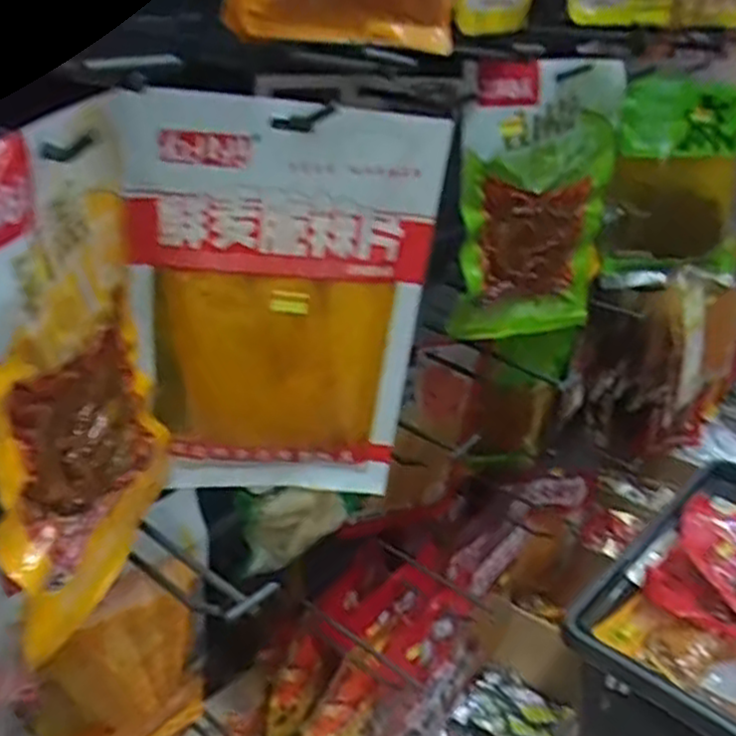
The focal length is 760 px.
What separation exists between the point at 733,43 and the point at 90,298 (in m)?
0.90

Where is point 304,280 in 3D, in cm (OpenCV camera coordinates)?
(-3.8, -5.2, 45.5)

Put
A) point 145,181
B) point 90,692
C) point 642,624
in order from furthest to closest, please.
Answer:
point 642,624
point 90,692
point 145,181

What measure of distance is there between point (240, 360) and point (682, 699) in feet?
1.86

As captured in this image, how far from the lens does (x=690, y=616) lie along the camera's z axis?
82.3cm

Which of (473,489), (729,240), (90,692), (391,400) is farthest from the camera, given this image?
(473,489)

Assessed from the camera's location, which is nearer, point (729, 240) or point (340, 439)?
point (340, 439)

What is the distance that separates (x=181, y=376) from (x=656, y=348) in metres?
0.86

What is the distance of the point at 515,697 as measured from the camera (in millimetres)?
1180

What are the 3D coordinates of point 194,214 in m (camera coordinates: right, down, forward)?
(-0.099, -0.087, 0.430)

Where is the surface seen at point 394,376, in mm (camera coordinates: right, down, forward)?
(17, 6, 500)

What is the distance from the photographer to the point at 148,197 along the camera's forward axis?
0.42 m

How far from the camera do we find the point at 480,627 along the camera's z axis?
1240mm

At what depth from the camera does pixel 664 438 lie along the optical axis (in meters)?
1.71

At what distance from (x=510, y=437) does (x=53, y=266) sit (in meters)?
0.81

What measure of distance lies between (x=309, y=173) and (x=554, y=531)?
913 mm

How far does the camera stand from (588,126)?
673 mm

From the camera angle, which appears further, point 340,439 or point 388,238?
point 340,439

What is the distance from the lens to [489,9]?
1.772 ft

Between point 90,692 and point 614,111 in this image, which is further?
point 614,111

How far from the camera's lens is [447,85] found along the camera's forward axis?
596 mm

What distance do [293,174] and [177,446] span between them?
193 millimetres

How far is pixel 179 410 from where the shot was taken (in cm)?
48.1
